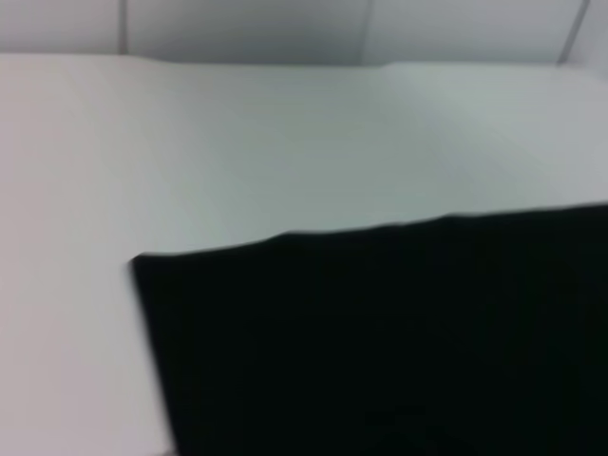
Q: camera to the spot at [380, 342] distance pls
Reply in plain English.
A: 0.365 m or so.
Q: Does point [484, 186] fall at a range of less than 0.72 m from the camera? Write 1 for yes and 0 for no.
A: 1
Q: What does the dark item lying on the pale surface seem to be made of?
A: Possibly fabric, but it's too blurry to be sure
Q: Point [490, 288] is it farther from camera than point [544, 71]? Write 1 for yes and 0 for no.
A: 0
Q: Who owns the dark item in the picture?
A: The photo can't tell me that
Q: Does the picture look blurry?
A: Yes, the picture looks blurry.
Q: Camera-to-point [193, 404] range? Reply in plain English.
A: The depth is 0.306 m.
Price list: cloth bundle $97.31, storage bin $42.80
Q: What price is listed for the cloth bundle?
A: $97.31
